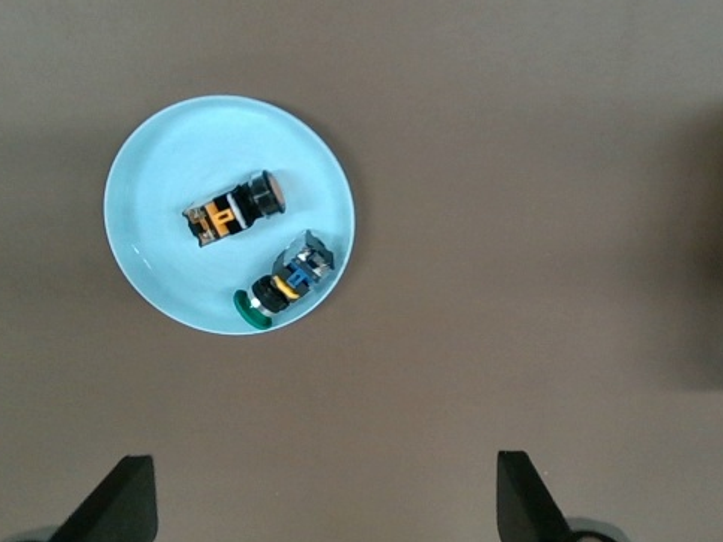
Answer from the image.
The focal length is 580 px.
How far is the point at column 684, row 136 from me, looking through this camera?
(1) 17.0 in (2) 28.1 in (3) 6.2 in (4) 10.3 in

(1) 17.0 in

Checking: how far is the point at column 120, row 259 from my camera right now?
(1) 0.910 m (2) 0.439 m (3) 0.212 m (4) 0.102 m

(2) 0.439 m

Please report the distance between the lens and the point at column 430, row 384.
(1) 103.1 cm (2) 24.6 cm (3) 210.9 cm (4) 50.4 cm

(4) 50.4 cm

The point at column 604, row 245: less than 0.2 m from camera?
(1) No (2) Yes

(1) No

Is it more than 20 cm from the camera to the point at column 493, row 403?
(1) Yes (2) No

(1) Yes

